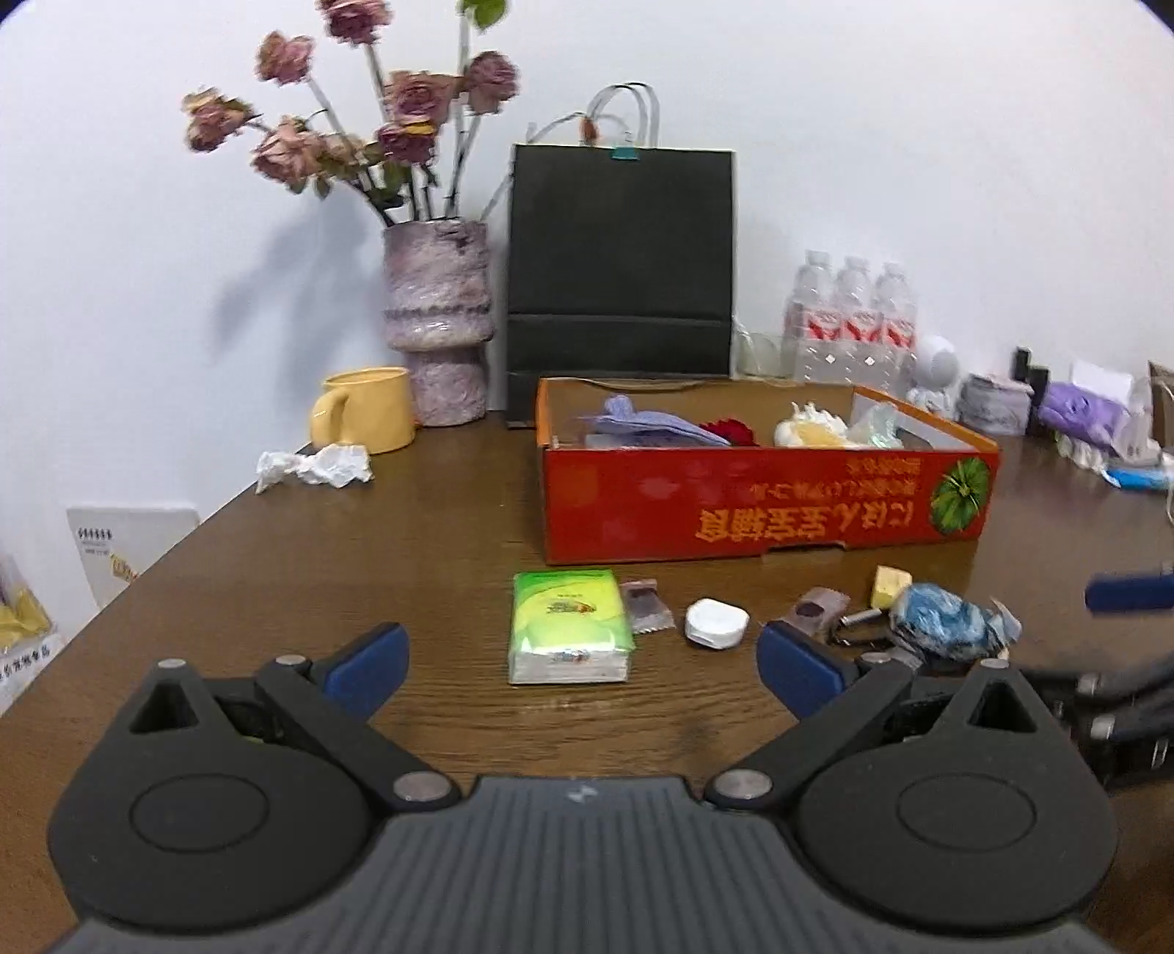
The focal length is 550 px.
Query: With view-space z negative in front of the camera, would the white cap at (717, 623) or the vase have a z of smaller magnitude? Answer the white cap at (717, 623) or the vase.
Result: the white cap
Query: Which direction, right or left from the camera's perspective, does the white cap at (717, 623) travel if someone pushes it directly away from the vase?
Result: right
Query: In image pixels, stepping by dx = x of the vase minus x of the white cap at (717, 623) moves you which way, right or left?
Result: left
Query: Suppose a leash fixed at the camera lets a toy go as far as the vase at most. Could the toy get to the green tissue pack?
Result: yes
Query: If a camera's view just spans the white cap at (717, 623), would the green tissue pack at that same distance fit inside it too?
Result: no
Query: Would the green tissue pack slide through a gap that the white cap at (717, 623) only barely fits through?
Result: no
